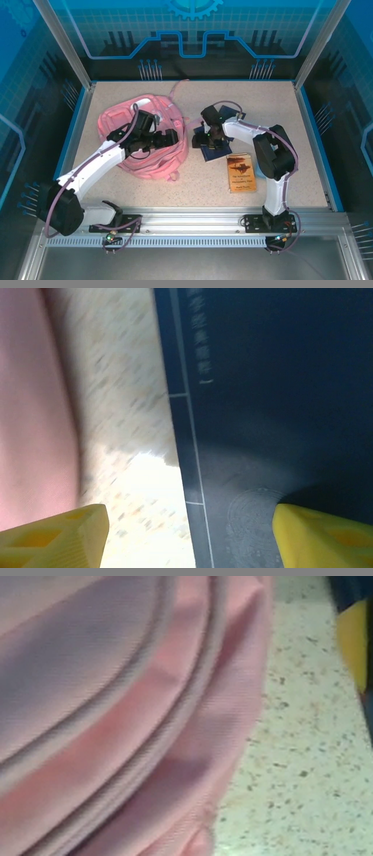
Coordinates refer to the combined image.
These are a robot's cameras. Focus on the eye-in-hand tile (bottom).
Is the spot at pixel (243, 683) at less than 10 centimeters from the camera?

nope

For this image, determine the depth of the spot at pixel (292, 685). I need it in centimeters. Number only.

27.3

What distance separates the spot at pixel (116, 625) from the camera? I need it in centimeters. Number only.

15.8

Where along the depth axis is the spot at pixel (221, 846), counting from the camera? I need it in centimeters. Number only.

26.8

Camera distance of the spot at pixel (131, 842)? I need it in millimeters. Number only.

173

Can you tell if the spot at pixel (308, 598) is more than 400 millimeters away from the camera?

nope

